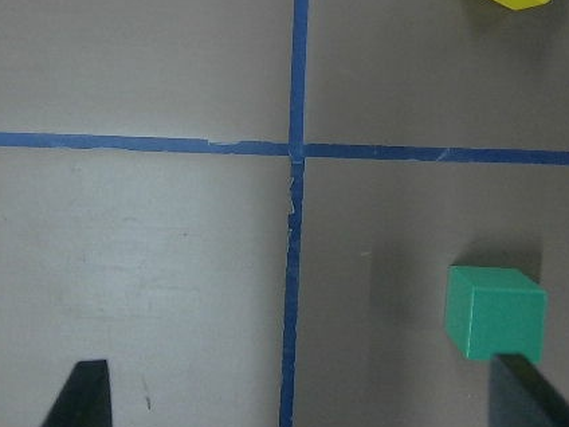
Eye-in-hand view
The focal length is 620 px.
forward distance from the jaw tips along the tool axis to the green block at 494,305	0.235 metres
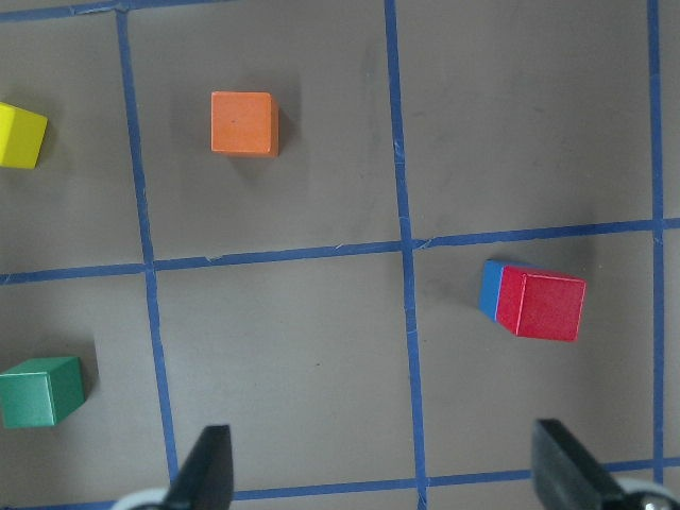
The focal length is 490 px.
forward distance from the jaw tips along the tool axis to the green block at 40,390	0.262 metres
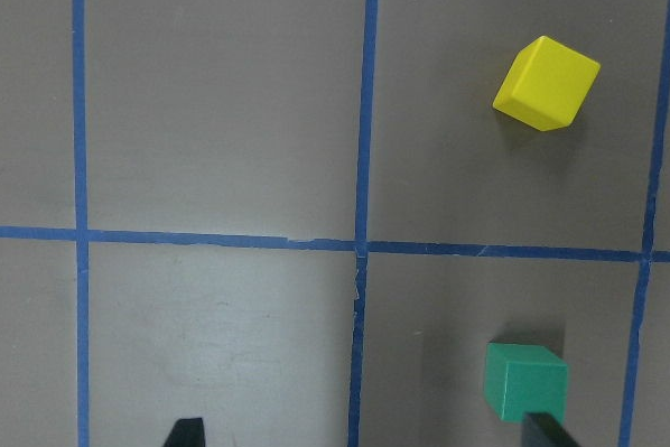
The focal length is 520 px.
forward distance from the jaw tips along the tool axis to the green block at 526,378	0.236 metres
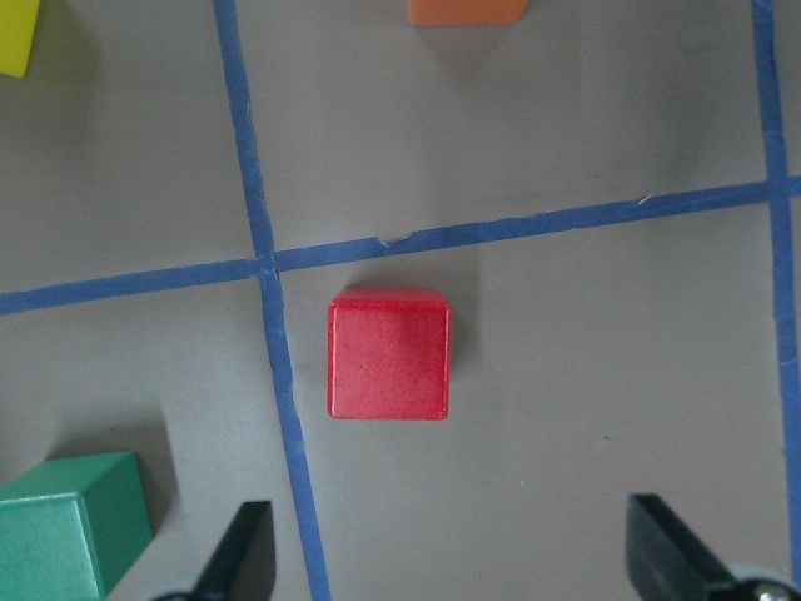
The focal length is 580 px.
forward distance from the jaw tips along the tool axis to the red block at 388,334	0.077 metres
